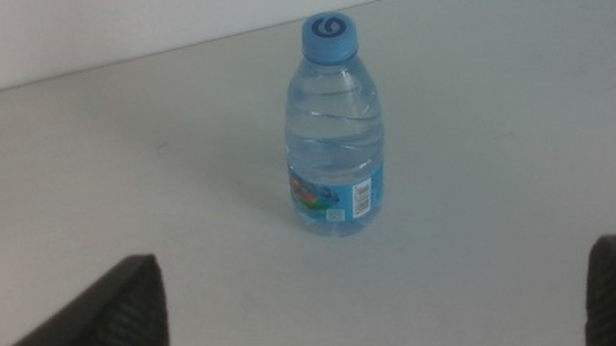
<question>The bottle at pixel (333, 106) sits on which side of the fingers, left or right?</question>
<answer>To bring the tool in line with the bottle at pixel (333, 106), nudge it left.</answer>
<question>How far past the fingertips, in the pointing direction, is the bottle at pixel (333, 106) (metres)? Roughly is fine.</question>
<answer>The forward offset of the bottle at pixel (333, 106) from the gripper's fingertips along the approach axis is 0.30 meters.</answer>
